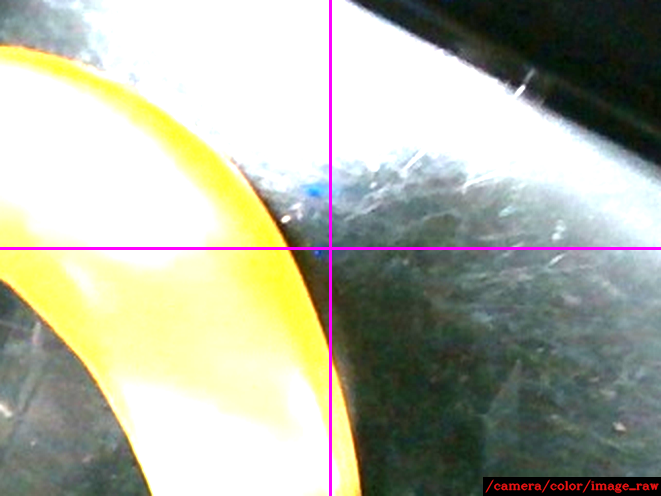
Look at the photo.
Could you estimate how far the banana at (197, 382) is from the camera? Around 10.7 cm.
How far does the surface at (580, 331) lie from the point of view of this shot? Its depth is about 14.7 cm.
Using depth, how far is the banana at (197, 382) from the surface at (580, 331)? Close to 7.9 cm.
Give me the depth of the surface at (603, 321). Maybe 14.7 cm.
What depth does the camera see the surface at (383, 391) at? 14.6 cm.
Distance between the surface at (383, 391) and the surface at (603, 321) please About 4.5 cm.
